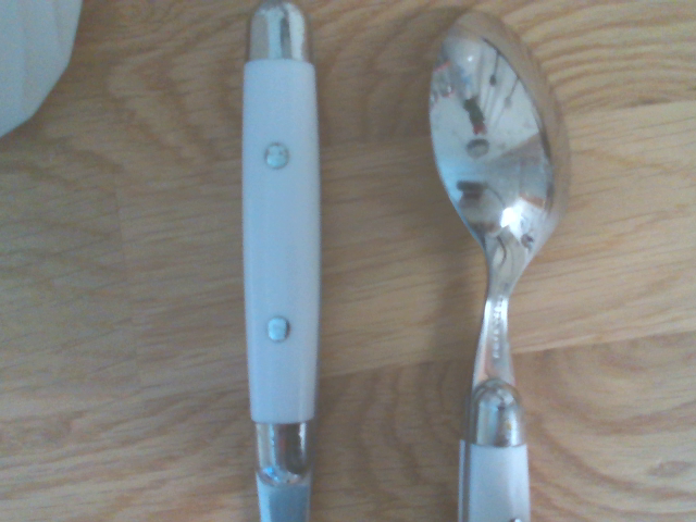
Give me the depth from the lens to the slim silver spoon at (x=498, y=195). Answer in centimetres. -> It's 13cm away.
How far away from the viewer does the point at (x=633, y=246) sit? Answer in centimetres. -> Around 15cm.
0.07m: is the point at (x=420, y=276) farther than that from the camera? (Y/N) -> Y
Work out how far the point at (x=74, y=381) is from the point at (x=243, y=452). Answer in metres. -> The distance is about 0.04m.
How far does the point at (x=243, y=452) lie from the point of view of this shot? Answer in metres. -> Around 0.15m.
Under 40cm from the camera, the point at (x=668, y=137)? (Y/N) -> Y
